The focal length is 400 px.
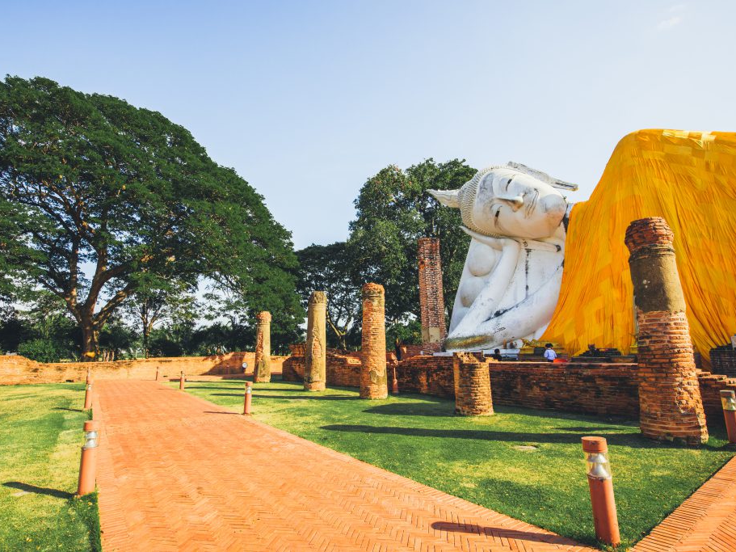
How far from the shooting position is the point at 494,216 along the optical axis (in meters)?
17.4

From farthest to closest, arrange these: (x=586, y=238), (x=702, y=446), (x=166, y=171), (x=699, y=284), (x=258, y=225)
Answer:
(x=258, y=225)
(x=166, y=171)
(x=586, y=238)
(x=699, y=284)
(x=702, y=446)

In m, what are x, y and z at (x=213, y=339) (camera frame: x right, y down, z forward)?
(-12.94, 5.35, 32.97)

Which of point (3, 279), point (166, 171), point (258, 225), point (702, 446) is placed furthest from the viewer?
point (258, 225)

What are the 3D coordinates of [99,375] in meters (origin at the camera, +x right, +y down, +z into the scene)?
(-14.41, 5.33, 21.00)

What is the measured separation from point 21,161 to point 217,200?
30.4 feet

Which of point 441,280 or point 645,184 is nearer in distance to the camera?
point 645,184

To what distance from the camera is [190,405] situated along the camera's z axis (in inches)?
405

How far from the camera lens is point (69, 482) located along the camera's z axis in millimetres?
4473

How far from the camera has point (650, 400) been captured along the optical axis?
5960mm

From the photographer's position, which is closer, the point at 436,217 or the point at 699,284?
the point at 699,284

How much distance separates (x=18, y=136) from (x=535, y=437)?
2459 centimetres

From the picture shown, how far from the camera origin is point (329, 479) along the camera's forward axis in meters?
4.62

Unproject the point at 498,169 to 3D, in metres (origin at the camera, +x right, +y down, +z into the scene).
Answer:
(5.91, -4.85, 18.20)

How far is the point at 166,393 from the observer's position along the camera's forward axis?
1322 centimetres

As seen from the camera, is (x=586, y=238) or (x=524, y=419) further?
(x=586, y=238)

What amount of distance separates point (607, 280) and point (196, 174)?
72.4ft

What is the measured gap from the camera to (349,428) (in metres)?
7.21

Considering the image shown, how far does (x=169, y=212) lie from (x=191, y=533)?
22347 millimetres

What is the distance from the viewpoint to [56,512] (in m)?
3.66

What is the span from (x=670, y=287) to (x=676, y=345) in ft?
2.88

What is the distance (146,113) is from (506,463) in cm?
2689

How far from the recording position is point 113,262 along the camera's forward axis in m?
23.0
